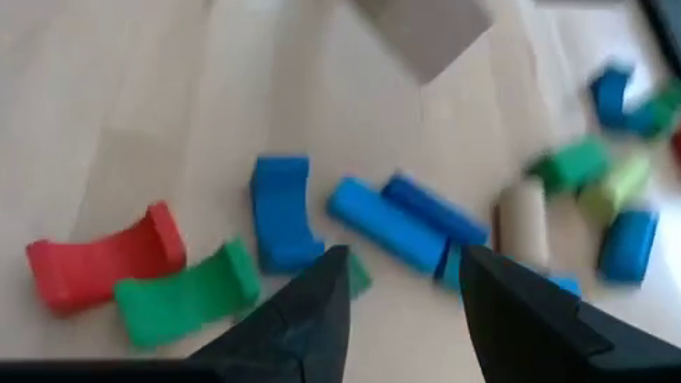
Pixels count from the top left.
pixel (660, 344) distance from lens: 2.3 inches.
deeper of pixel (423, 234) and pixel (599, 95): Pixel (599, 95).
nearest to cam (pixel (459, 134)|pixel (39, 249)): Pixel (39, 249).
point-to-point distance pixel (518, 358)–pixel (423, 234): 8.2 inches.
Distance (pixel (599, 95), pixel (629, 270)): 7.2 inches.
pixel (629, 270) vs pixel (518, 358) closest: Pixel (518, 358).
